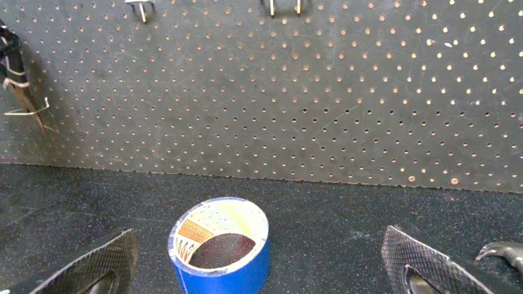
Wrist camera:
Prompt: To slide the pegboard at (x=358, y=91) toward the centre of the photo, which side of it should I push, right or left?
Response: right

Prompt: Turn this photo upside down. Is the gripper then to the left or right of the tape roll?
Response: left

